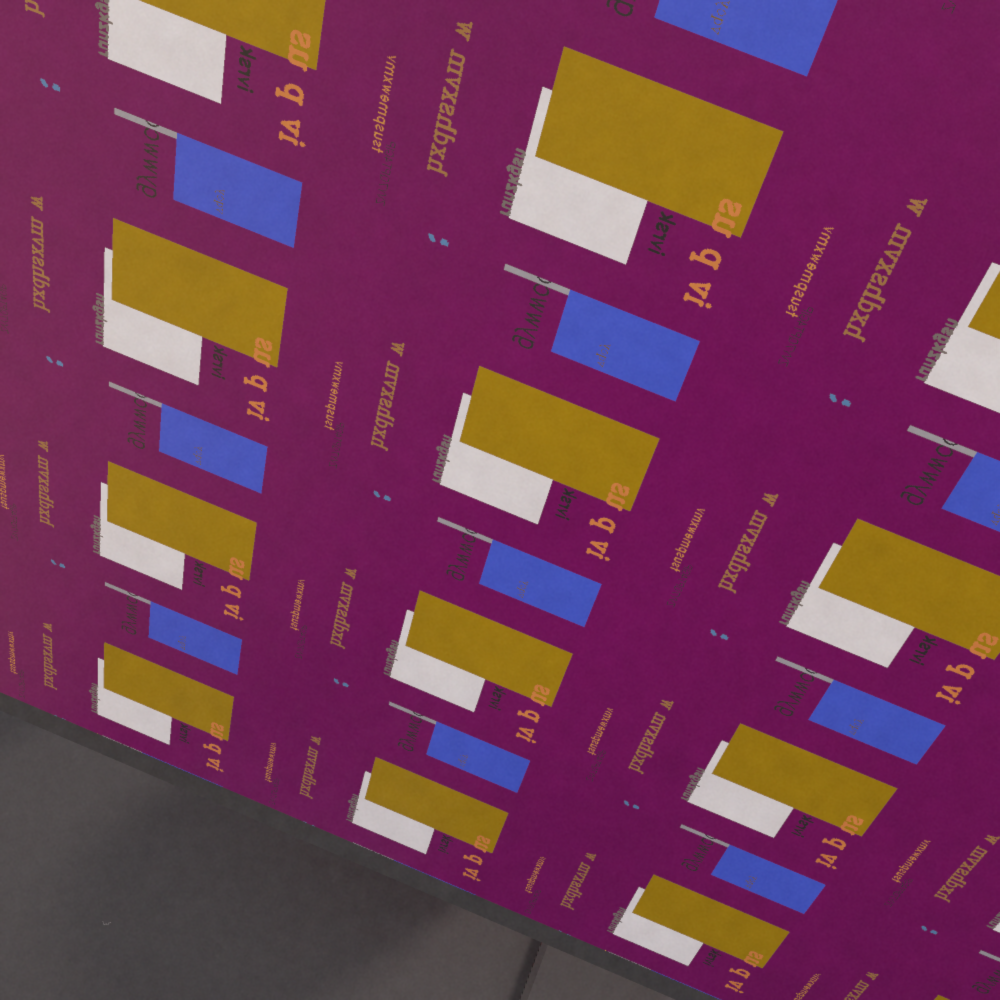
I'd like to know which is nearer the camera: the point at x=341, y=8 or the point at x=950, y=615. Reply in plain English.
The point at x=341, y=8, it seems.

Range to the point at x=309, y=234? Roughly is fine. Reply in plain English.
It's 0.31 meters away.

How far into the scene is the point at x=830, y=451, counting from the camera? Roughly is fine. Reply in plain English.
0.31 meters, roughly.

Give me the depth of the point at x=788, y=390. Roughly is fine. Reply in plain English.
Roughly 0.30 meters from the viewpoint.

Where along the depth axis is the point at x=247, y=196, counting from the camera? Roughly is fine. Reply in plain English.
The camera is 0.31 meters from the point at x=247, y=196.

is the camera less than 0.2 meters away from the point at x=829, y=297
No

Please give distance of the point at x=829, y=297 from the point at x=830, y=451. Roughly is fine. Reply in plain English.
Close to 0.03 meters.

